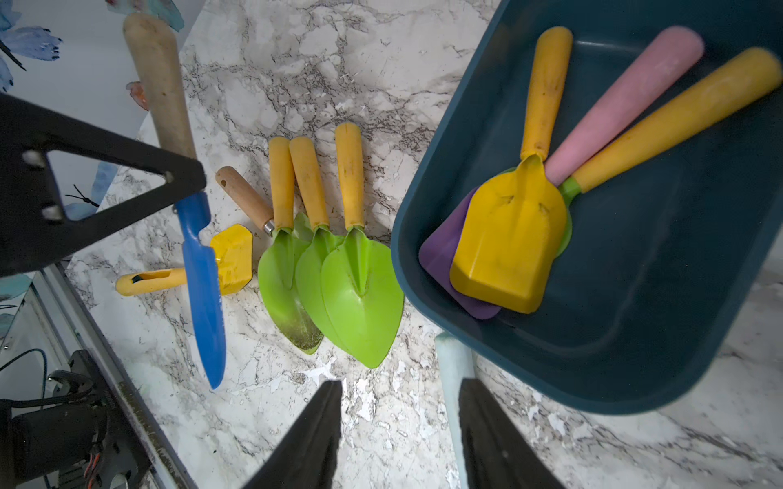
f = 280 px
Please say whether the pink handle at <673, 53> appears left or right of the yellow shovel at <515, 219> in the photo.
right
If the yellow handle at <553, 46> had to go to where the pink handle at <673, 53> is, what would the move be in the camera's left/right, up/down and forward/back directions? I need it in centimetres. Count left and down and forward as positive.
[-4.0, 3.5, -4.7]
Is the dark teal storage box at <656, 269> to the left or right of the yellow shovel in the image?
right
With respect to the picture, does the dark teal storage box at <656, 269> head down or up to reach the yellow handle at <553, 46>?
up
Does the pink handle at <673, 53> stay within the width that fits between gripper fingers opened to 0.9 cm?
no
In the displayed image, does the pink handle at <673, 53> lie down or up relative to the yellow shovel?
up
